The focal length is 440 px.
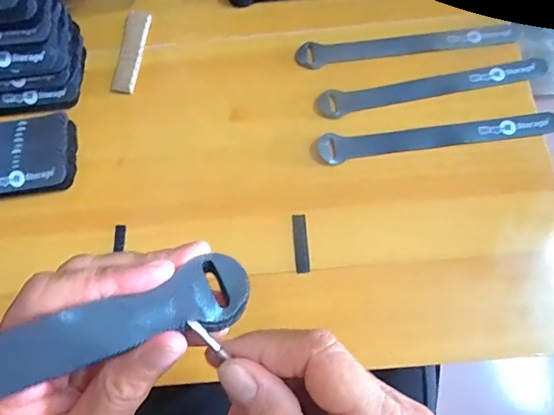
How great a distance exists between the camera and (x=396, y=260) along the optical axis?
33.6 cm

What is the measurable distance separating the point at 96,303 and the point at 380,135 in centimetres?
28.4

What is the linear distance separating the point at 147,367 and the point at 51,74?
30.6cm

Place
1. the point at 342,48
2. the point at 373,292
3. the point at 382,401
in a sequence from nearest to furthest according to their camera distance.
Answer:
the point at 382,401, the point at 373,292, the point at 342,48

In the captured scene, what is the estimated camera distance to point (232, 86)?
15.74 inches

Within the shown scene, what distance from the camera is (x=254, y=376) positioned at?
15.8 centimetres

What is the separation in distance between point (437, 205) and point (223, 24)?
260 millimetres

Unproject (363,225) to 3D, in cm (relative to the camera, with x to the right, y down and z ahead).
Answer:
(6.9, 1.4, 34.7)

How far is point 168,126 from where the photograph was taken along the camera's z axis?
39.1cm

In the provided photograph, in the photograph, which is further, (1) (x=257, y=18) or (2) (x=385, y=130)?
(1) (x=257, y=18)

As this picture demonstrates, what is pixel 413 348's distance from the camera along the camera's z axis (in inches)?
12.32

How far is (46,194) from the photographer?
0.370 meters

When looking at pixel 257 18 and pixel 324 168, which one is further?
pixel 257 18

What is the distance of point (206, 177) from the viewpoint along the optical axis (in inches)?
14.79

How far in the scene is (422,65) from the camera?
1.294 feet

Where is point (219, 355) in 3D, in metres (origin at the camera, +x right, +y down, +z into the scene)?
(-0.022, 0.056, 0.165)

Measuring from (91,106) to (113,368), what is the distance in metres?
0.301

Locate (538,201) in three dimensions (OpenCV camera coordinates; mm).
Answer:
(206, -5, 345)

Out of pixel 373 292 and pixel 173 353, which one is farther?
pixel 373 292

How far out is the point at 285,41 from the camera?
410 millimetres

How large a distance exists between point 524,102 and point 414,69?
0.315ft

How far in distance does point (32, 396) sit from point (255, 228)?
0.215 m

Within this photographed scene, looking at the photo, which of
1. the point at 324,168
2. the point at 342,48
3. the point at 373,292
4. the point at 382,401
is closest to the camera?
the point at 382,401
